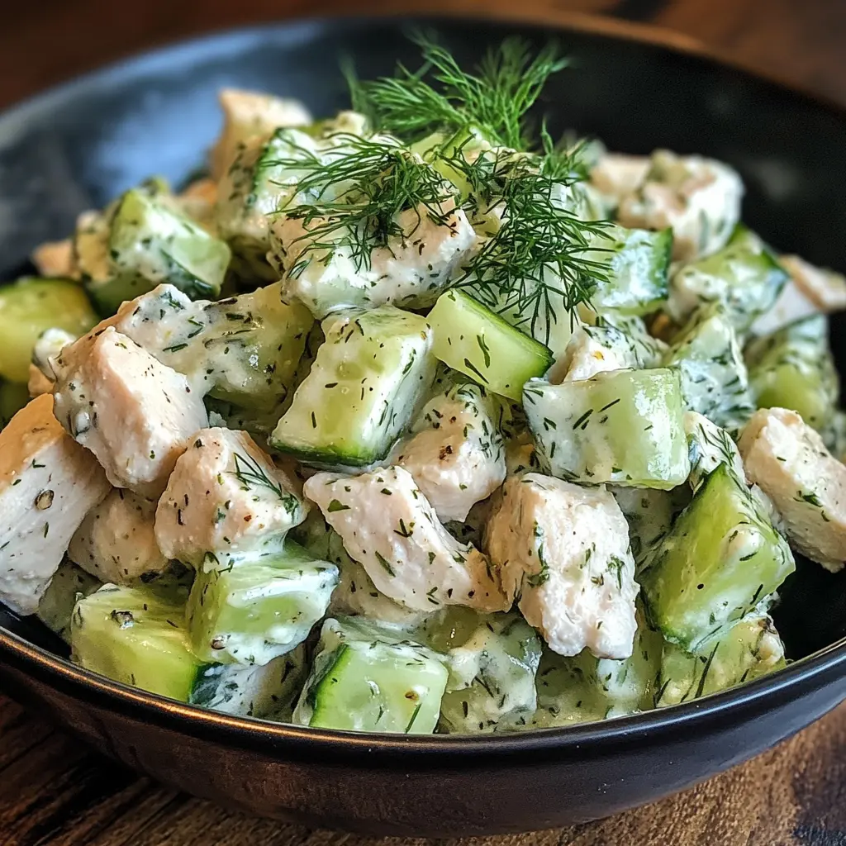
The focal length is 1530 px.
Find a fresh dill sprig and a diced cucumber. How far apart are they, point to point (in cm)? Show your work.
Fresh dill sprig: pixel (460, 92), depth ≈ 29.1 cm
Diced cucumber: pixel (713, 563), depth ≈ 24.5 cm
Difference in the image plane ≈ 9.4 cm
Depth difference = 29.1 - 24.5 = 4.6 cm
Distance = sqrt(difference in the image plane^2 + depth difference^2) = sqrt(9.4^2 + 4.6^2) = 10.5 cm
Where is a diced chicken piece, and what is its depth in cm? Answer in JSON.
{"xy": [384, 266], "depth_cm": 26.0}
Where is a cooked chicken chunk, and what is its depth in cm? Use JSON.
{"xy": [404, 541], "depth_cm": 24.2}
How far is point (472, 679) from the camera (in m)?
0.24
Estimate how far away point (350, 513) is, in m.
0.24
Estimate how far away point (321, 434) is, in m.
0.24
